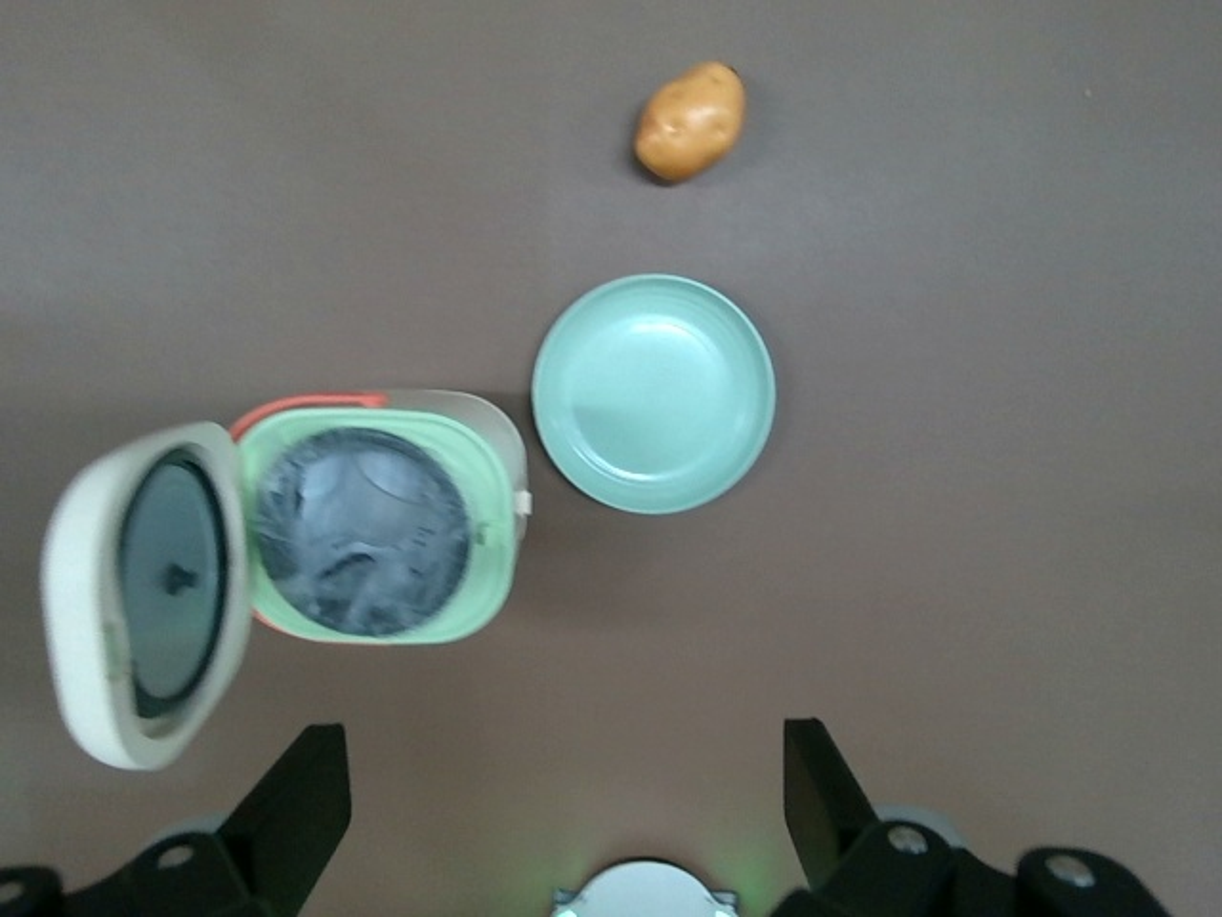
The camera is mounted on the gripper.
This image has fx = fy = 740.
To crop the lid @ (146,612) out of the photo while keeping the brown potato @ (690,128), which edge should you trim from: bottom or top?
Bottom.
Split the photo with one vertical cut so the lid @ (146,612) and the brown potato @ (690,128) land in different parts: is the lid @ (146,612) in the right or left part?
Left.
